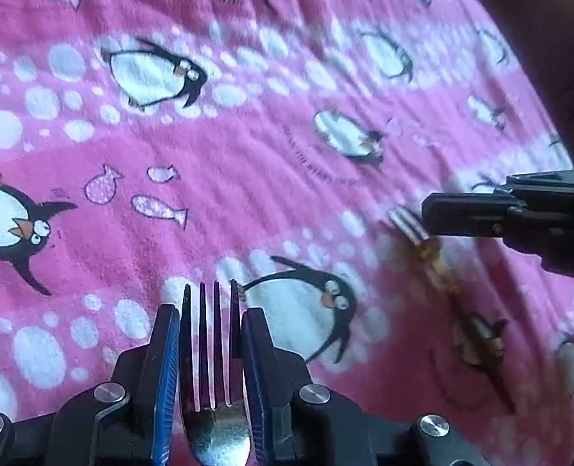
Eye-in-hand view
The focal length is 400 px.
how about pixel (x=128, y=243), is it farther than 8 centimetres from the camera yes
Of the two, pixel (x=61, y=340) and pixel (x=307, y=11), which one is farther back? pixel (x=307, y=11)
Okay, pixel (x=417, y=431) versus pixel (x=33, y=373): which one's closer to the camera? pixel (x=417, y=431)
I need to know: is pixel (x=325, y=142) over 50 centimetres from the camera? no
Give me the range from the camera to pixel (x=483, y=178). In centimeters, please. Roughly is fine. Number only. 27
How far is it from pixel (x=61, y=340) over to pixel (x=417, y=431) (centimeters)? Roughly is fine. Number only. 12
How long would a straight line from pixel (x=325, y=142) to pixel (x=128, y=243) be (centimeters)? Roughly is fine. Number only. 13
